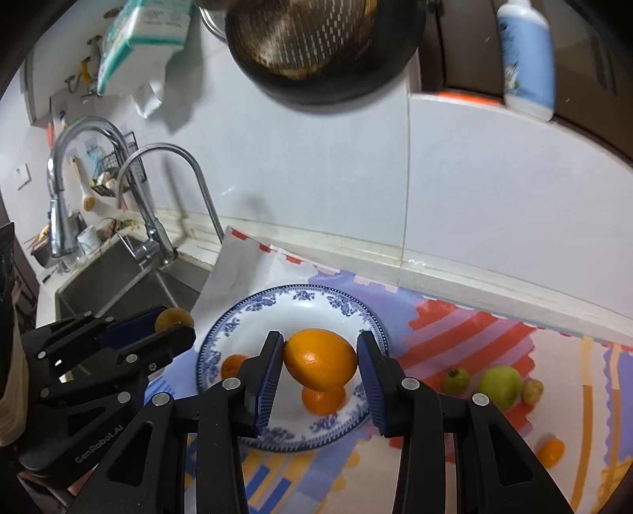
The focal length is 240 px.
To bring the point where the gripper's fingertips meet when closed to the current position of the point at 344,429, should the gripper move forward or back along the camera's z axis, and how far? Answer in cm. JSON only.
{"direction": "forward", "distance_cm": 5.5}

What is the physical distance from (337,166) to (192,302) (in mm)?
323

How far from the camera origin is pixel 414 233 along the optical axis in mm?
274

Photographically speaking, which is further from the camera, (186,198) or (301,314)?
(186,198)

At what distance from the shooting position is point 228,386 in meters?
0.074

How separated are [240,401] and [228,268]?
0.895 feet

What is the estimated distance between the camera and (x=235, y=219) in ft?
1.405

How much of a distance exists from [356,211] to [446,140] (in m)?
0.143

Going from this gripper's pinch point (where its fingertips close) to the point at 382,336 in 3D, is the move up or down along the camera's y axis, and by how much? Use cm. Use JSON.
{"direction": "down", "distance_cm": 3.5}

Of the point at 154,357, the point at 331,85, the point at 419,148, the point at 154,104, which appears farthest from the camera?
the point at 154,104

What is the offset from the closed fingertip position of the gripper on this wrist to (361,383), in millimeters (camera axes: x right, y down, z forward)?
(40, 74, 93)

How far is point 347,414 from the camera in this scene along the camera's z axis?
0.643 ft

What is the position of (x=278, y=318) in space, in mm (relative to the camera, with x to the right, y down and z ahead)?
(-53, 60, 304)

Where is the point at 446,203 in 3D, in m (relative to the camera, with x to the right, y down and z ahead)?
(0.136, -0.073, 0.231)

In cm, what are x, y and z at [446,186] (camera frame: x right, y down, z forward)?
(13.2, -8.9, 21.9)

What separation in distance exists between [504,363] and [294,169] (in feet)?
1.174

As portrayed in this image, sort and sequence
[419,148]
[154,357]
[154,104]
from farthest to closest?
[154,104], [419,148], [154,357]

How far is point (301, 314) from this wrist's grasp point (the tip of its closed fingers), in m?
0.179

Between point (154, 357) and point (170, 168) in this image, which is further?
point (170, 168)

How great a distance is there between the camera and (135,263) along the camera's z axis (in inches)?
20.64

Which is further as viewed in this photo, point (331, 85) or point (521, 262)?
point (521, 262)

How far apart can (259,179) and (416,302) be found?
0.924ft

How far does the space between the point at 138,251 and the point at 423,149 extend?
0.545 meters

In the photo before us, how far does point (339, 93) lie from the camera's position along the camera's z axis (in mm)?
193

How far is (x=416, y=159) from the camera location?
0.217 meters

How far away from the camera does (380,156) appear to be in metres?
0.236

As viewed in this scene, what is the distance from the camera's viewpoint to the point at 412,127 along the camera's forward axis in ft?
0.647
